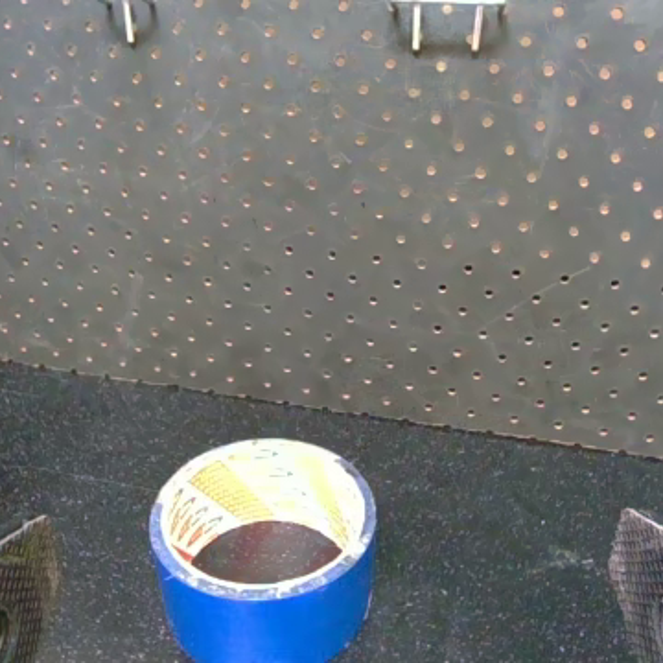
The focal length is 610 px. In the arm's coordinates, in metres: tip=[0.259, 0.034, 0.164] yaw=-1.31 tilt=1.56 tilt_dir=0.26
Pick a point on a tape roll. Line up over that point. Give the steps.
Tape roll: at (262, 549)
Where the gripper would land: below the picture
Error right in the picture ≈ -0.034 m
Error up in the picture ≈ 0.132 m
Picture right, in the arm's axes = (cos(yaw), sin(yaw)) = (cos(-1.31), sin(-1.31)) = (0.258, -0.966)
Picture up, in the arm's axes = (-sin(yaw), cos(yaw)) = (0.966, 0.258)
Move = error right * picture right + error up * picture up = -0.034 * (0.258, -0.966) + 0.132 * (0.966, 0.258) = (0.119, 0.067) m
Goal = tip + move = (0.259, 0.034) + (0.119, 0.067) = (0.378, 0.101) m
Distance to move = sqrt(0.119^2 + 0.067^2) = 0.137 m
Already lined up (within 0.02 m)? 0.137 >= 0.02, so no
